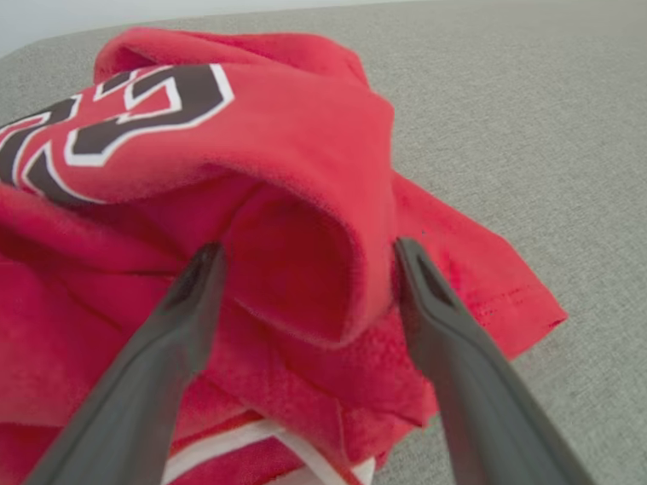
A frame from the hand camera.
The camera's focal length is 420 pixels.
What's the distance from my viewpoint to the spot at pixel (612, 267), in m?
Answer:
0.227 m
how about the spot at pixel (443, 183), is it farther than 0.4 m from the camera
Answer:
no
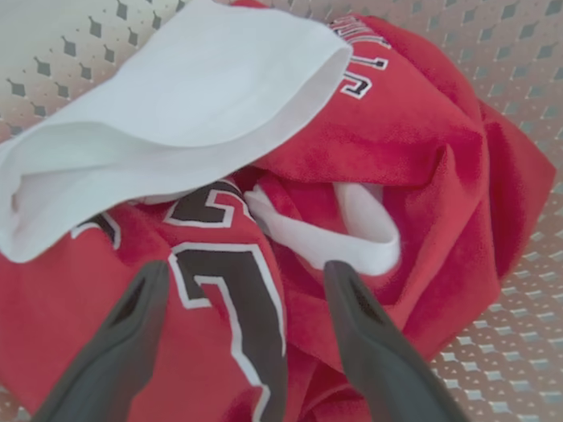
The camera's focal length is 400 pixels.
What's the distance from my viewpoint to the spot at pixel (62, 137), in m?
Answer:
0.110 m
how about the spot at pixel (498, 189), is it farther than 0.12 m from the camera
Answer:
yes
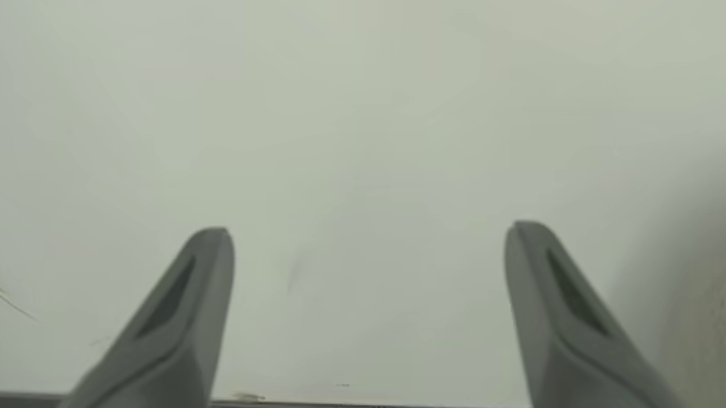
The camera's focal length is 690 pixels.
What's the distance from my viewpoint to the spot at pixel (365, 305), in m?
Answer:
0.499 m
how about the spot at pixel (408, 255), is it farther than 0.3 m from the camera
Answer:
yes
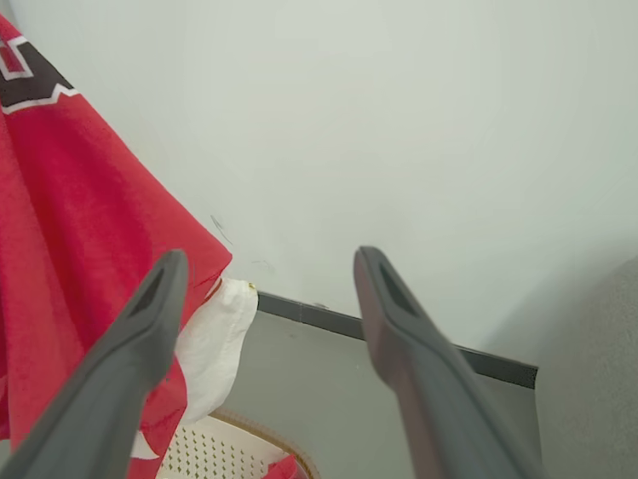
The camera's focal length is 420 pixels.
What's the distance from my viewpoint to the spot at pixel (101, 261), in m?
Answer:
0.176 m
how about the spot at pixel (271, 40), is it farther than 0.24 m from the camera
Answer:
yes
